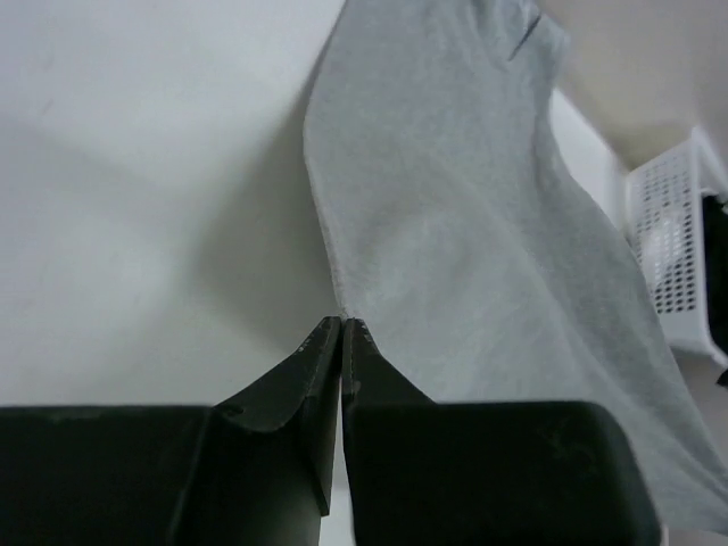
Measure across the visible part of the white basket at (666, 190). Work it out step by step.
Physical size ≈ 30.6 cm
Edge pixels: (674, 149), (680, 349)
Apparent size = √((680 − 674)² + (349 − 149)²) = 200 px
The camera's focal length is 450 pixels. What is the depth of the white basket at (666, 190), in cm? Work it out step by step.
Distance = focal length × physical size ÷ apparent size = 450 × 30.6 ÷ 200 = 68.8 cm
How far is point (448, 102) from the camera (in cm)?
44.2
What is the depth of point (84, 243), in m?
0.239
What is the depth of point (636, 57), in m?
0.577
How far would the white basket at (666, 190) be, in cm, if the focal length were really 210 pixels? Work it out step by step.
Distance = focal length × physical size ÷ apparent size = 210 × 30.6 ÷ 200 = 32.1 cm
